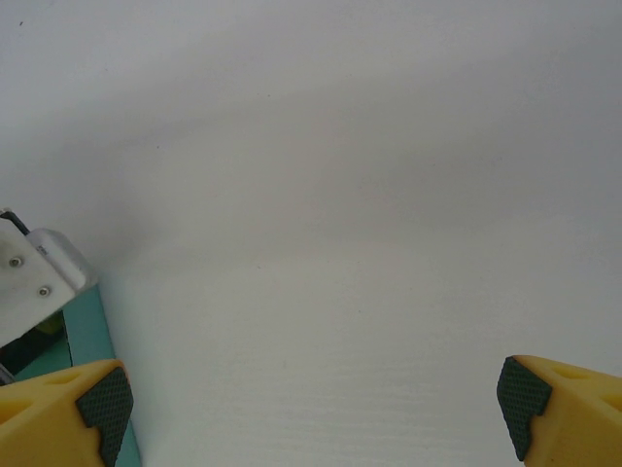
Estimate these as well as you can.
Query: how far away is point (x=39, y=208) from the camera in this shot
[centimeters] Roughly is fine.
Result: 33 cm.
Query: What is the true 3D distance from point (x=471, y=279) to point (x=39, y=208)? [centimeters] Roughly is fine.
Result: 35 cm.
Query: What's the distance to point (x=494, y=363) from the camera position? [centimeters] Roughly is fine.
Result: 19 cm.
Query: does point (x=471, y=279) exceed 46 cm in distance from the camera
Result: No.
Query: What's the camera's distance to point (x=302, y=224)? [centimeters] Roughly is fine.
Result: 24 cm.
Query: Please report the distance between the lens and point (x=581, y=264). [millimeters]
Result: 182 mm.
